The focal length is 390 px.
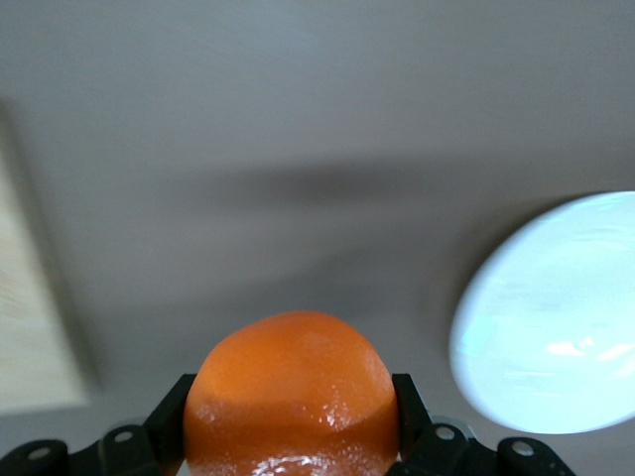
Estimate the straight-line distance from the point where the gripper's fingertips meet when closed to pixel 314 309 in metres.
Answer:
0.15

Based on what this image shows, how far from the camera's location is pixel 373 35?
0.819 feet

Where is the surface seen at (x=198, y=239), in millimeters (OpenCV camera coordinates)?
(-91, -2, 288)

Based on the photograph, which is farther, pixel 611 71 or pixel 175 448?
pixel 611 71

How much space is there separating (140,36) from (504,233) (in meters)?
0.30

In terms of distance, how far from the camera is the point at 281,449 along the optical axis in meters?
0.11

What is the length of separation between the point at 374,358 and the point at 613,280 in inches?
11.68

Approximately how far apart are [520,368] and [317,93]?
30.0cm

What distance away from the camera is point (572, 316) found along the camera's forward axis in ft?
1.10

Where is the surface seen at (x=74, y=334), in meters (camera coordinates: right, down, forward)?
(-0.198, 0.074, 0.306)

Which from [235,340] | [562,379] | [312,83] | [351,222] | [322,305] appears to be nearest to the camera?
[235,340]

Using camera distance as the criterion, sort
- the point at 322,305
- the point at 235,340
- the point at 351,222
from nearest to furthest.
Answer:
the point at 235,340 < the point at 351,222 < the point at 322,305

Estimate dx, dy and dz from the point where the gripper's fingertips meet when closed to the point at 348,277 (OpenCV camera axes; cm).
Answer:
(3.3, -3.4, 14.5)

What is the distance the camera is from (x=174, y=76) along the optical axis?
24.9cm

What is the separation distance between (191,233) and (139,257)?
0.04 meters

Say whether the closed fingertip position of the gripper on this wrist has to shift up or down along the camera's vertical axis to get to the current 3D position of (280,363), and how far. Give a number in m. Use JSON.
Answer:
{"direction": "up", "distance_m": 0.024}

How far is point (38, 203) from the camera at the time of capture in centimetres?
27.0

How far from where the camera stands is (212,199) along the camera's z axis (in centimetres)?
27.9

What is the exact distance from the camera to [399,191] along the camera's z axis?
0.946 ft

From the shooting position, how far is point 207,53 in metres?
0.25

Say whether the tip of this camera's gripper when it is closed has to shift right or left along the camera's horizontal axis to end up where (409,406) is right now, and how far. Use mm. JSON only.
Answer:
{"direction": "right", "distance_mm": 40}

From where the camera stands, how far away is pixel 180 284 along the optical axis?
0.30m

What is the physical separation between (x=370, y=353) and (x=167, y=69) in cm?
22.1

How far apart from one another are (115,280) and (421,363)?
0.874ft

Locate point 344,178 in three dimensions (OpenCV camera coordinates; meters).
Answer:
(0.018, -0.047, 0.281)

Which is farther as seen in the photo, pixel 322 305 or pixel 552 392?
pixel 552 392

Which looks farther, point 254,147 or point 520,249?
point 520,249
